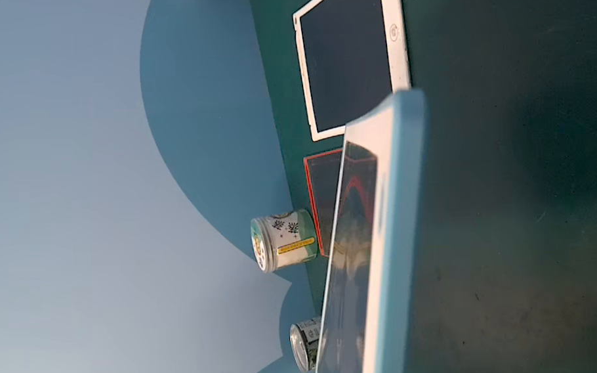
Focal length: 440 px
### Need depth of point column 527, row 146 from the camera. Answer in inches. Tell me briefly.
About 10.9 in.

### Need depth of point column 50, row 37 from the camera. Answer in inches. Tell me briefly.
About 30.2 in.

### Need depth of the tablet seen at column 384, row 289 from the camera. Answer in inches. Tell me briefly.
About 2.9 in.

